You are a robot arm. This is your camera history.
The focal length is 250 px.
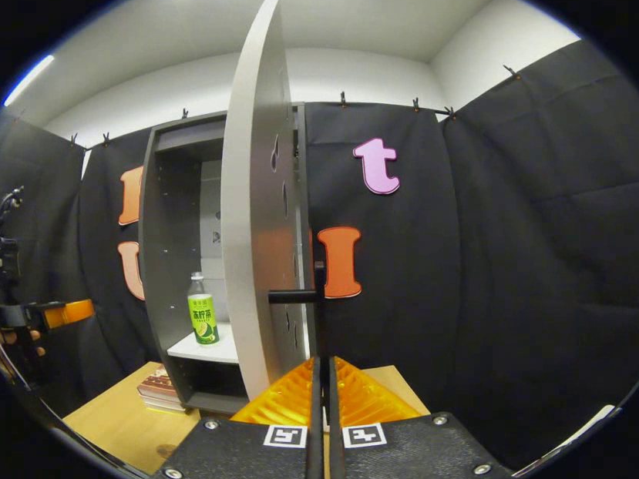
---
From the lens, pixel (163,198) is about 0.57 m away.
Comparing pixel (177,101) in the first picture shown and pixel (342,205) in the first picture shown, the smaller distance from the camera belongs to pixel (342,205) in the first picture shown.
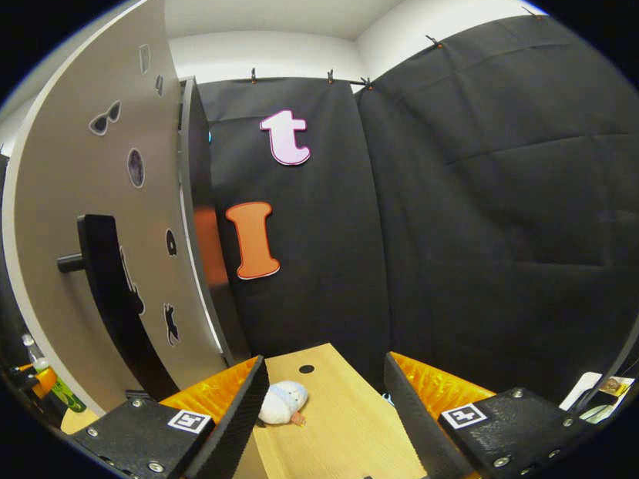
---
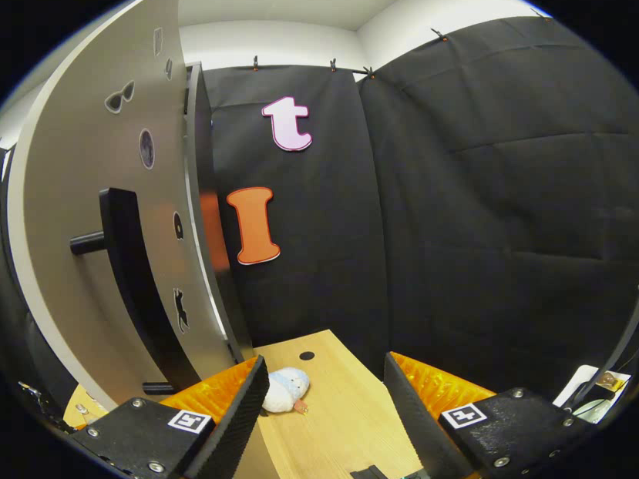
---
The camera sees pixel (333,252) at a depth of 1.04 m.
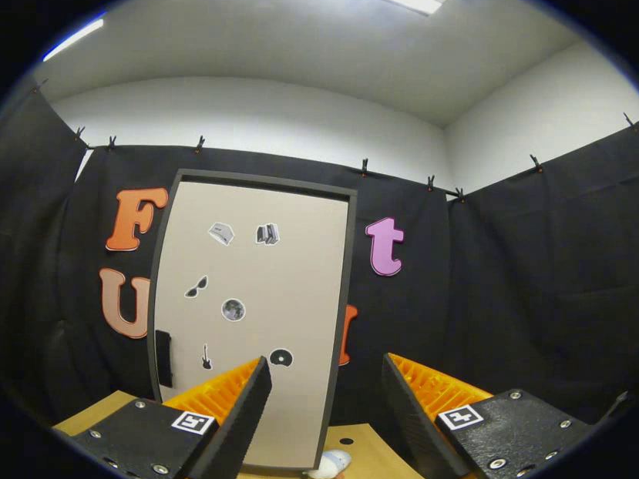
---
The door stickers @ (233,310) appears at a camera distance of 0.48 m.
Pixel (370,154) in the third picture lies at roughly 1.06 m from the camera.
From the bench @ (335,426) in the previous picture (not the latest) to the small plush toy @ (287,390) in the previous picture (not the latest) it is 0.17 m.
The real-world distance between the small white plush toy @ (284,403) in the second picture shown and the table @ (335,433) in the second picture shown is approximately 0.17 m.
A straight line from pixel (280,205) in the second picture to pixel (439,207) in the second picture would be 0.61 m long.
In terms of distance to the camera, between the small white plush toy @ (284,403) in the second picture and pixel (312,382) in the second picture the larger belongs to pixel (312,382) in the second picture.
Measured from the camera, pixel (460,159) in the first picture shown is 1.01 m away.
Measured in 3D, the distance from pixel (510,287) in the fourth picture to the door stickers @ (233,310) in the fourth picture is 0.99 m.
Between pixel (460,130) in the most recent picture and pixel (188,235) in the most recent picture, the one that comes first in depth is pixel (188,235) in the most recent picture.
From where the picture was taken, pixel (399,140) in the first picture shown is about 1.06 m away.
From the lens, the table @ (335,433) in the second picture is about 0.43 m away.
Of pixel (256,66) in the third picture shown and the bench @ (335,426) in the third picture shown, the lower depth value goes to the bench @ (335,426) in the third picture shown.
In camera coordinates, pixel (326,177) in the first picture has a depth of 1.02 m.
